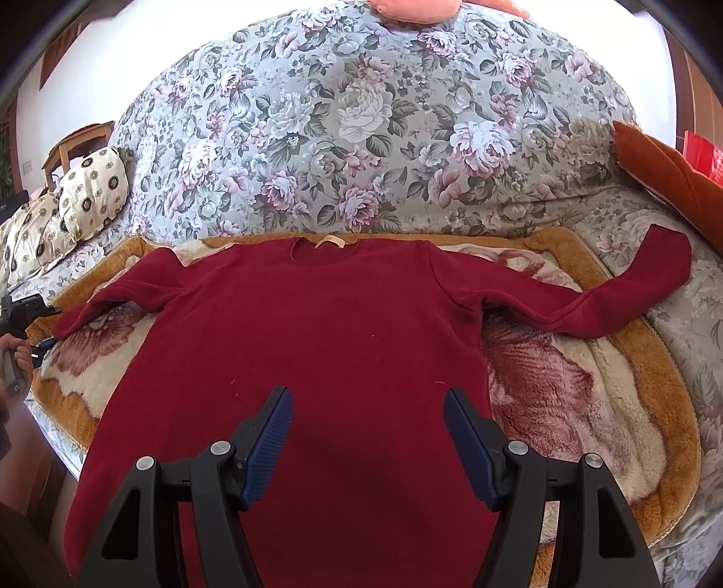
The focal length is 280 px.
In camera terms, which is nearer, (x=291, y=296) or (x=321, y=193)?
(x=291, y=296)

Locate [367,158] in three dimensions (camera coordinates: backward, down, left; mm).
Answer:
(-451, -294, -7)

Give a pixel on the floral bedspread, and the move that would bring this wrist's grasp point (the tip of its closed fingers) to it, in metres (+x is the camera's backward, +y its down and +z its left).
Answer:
[362, 113], offset (-0.294, -0.424, 0.004)

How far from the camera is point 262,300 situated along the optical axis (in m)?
0.311

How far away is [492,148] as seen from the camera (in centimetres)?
40.3

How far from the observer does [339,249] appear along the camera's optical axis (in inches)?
16.17

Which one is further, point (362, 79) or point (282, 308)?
point (362, 79)

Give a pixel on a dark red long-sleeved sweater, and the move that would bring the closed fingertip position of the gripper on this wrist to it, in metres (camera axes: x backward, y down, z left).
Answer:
(316,326), offset (-0.136, -0.029, 0.046)

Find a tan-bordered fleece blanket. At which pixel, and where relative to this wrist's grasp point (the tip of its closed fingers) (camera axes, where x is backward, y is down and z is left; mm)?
(583,407), offset (-41, 38, -182)

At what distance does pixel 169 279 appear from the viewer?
346 mm

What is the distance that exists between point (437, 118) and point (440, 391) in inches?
18.88

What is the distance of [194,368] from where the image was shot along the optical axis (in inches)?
8.99

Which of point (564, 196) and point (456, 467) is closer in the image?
point (456, 467)

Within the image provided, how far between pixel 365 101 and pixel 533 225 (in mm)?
396

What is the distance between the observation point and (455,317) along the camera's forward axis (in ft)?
0.841

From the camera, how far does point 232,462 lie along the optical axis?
0.217ft

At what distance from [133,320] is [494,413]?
0.451 metres

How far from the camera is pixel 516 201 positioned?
0.421 m

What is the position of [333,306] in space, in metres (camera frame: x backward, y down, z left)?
(-0.289, -0.012, 0.031)

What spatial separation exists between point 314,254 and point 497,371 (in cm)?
30.1
